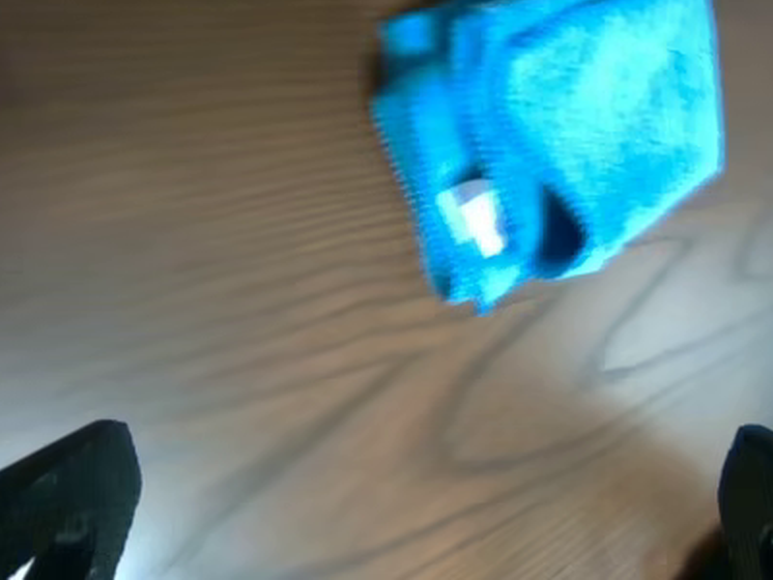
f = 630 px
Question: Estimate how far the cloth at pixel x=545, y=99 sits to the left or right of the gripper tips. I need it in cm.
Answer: 4.0 centimeters to the right

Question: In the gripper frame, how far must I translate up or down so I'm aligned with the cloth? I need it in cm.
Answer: 2.1 centimeters up

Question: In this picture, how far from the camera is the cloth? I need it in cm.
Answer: approximately 20.5 centimeters

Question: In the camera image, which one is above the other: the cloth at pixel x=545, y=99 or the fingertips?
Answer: the cloth at pixel x=545, y=99

